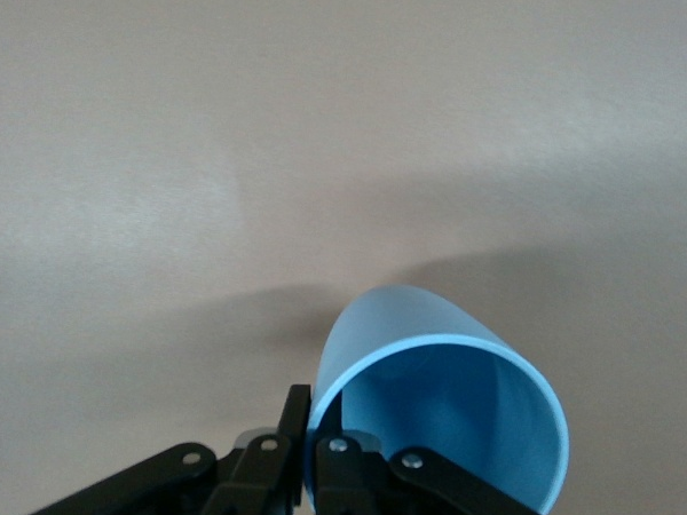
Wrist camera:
The distance from the camera to pixel <566, 102> is twenty-eight centimetres.
The distance from the camera to pixel <184, 36> is twenty-seven centimetres.
The distance from the camera to pixel <171, 101> is twenty-seven centimetres.
The distance from the camera to pixel <253, 448> is twelve centimetres.
The distance from the camera to pixel <246, 512> is nine centimetres.
